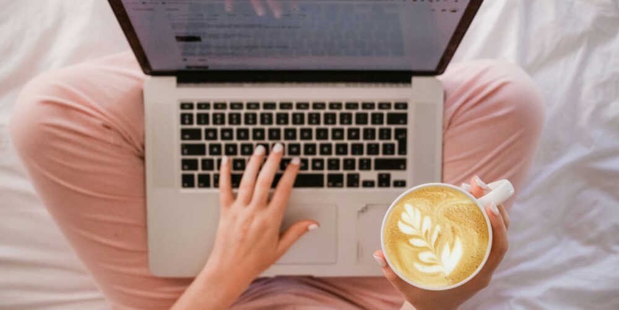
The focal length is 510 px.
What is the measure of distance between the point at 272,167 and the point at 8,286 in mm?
573

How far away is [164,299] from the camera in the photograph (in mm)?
873

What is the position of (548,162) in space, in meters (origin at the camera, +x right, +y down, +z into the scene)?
(0.45, 0.01, 0.96)

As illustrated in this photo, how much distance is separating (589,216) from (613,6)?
1.29 feet

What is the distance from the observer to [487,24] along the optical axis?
0.97 meters

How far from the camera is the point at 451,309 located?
0.69 metres

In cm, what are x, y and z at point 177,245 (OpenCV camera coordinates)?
(-21, 14, 82)

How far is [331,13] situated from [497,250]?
0.37 meters

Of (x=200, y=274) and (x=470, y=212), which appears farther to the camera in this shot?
(x=200, y=274)

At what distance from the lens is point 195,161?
80 centimetres

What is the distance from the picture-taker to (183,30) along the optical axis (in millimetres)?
719

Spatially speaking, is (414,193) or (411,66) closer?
(414,193)

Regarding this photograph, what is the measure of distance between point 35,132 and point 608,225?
99cm

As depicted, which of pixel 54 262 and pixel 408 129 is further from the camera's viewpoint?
pixel 54 262

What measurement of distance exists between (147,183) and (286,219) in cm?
23

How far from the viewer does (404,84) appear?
0.79m

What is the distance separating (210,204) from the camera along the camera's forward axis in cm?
81

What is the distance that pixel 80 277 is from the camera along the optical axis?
965 mm

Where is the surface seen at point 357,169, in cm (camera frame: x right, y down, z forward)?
(8, 2, 80)

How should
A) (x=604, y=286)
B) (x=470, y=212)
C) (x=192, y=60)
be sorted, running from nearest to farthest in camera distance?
1. (x=470, y=212)
2. (x=192, y=60)
3. (x=604, y=286)

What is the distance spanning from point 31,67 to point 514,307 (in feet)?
3.26

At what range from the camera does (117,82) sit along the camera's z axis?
2.67ft

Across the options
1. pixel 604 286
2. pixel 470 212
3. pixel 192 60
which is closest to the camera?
pixel 470 212
